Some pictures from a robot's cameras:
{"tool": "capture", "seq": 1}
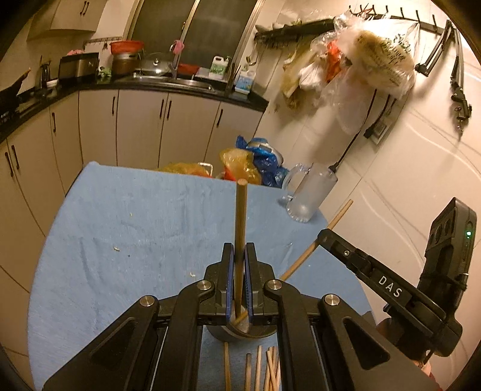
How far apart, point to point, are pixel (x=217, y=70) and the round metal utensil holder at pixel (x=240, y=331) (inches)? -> 72.6
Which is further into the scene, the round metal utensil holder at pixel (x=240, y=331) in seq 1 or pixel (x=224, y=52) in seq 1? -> pixel (x=224, y=52) in seq 1
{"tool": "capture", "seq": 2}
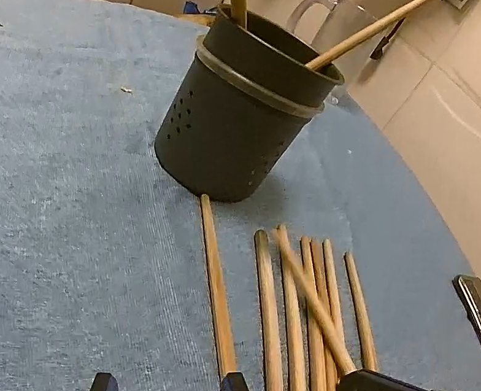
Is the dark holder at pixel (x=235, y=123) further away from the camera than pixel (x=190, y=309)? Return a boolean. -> true
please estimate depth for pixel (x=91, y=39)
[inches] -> 13.3
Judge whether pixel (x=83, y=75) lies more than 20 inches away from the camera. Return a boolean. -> false
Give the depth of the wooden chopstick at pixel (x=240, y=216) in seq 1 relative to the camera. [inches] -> 4.2
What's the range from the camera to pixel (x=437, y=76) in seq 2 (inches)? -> 24.6
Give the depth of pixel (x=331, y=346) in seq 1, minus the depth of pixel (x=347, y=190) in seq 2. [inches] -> -11.8
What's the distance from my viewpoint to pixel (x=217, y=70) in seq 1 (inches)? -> 55.4
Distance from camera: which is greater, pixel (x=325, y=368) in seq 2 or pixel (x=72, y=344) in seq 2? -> pixel (x=325, y=368) in seq 2
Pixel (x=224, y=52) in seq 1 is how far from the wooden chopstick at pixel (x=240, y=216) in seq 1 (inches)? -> 74.7
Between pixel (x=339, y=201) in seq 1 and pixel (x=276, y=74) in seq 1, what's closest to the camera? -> pixel (x=339, y=201) in seq 1
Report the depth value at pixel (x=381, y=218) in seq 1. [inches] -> 18.1
